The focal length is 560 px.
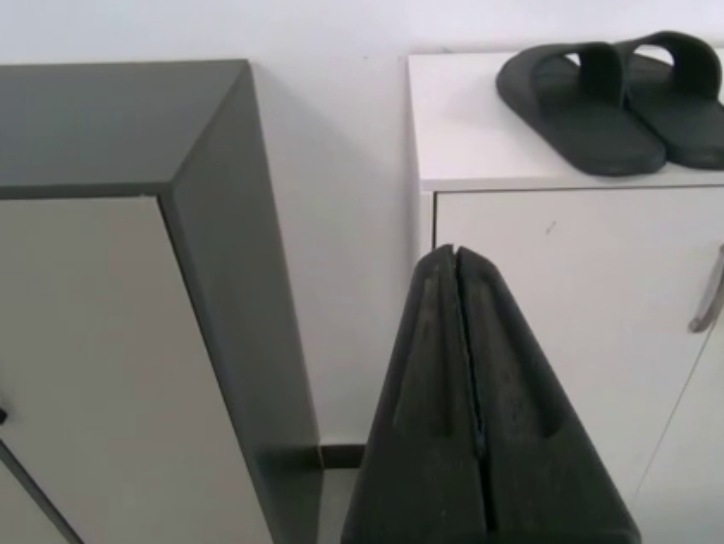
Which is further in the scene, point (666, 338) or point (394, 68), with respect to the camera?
point (394, 68)

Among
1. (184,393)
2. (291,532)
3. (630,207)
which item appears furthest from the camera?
(291,532)

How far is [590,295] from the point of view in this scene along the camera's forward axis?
456 millimetres

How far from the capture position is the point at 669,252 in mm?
428

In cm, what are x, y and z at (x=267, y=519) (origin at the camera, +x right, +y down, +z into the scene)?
(-11.8, 30.9, 70.1)

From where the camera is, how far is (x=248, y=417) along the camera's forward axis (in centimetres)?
60.3

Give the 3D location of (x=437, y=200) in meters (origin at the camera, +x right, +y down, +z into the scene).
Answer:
(0.055, -0.051, 0.406)

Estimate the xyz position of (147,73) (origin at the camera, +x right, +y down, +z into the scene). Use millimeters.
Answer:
(-228, -211, 623)

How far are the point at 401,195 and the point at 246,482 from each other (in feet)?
1.316

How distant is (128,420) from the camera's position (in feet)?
1.918

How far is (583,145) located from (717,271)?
0.159 meters

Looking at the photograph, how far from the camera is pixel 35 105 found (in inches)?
21.81

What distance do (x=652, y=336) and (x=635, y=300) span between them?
0.052 m

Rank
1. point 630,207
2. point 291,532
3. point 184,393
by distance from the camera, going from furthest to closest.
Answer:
point 291,532, point 184,393, point 630,207

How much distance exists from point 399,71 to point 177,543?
0.668m

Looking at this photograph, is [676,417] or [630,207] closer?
[630,207]

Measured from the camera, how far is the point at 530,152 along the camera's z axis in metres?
0.425

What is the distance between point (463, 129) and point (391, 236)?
338 millimetres

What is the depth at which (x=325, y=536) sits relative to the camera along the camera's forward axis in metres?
1.029

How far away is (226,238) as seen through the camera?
1.760 ft

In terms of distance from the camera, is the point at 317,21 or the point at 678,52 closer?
the point at 678,52

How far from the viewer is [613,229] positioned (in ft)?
1.362

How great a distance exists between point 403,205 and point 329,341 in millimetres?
287
